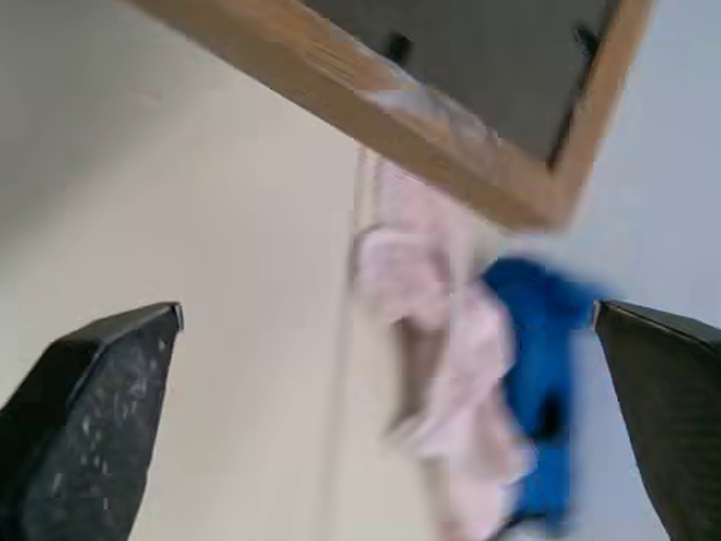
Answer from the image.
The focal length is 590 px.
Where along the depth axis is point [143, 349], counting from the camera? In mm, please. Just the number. 84
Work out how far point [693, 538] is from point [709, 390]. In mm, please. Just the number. 20
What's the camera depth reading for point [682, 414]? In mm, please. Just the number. 79
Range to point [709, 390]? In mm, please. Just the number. 73
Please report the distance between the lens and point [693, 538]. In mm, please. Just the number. 77
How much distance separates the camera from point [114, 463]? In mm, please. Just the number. 73
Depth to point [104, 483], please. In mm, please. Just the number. 70
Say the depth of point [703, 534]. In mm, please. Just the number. 75
